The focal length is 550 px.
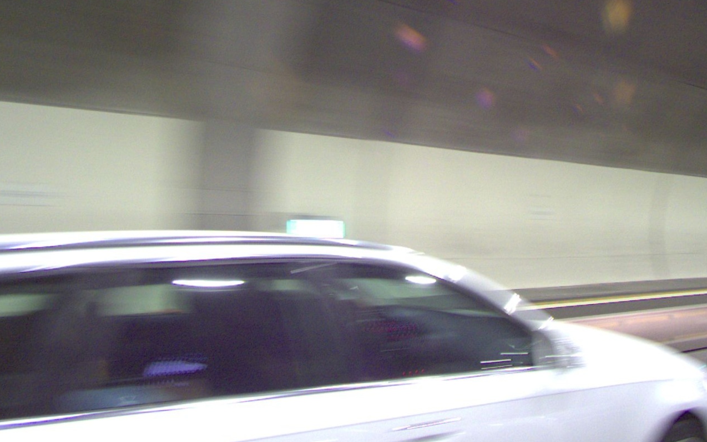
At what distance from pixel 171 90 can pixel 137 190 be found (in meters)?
1.59

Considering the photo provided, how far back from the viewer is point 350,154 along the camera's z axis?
412 inches

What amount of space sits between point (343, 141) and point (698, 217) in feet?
42.7

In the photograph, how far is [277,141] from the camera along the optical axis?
9.66 m

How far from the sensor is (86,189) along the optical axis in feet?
27.1

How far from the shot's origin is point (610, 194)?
1484cm

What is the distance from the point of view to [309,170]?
10.1 metres

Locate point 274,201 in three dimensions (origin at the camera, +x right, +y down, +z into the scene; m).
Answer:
(-1.42, -0.33, 9.82)

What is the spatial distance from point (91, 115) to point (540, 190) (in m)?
9.96

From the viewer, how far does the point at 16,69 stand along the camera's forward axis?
7.49 m

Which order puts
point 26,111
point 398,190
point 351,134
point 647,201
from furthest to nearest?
point 647,201
point 398,190
point 351,134
point 26,111

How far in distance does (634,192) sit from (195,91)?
12287mm

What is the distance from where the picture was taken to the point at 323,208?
10367 mm

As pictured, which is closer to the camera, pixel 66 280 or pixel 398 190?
pixel 66 280

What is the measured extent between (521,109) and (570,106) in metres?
1.44

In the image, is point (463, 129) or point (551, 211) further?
point (551, 211)

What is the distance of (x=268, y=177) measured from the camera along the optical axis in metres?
9.75

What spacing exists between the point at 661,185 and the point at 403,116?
31.0ft

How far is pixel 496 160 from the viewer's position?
40.7 ft

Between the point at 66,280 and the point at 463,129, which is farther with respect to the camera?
the point at 463,129

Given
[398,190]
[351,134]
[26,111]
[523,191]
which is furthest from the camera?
[523,191]

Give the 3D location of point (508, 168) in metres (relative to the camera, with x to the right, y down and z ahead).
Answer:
(3.58, -1.16, 12.67)

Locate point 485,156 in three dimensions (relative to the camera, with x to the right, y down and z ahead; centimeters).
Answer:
(294, -138, 1221)
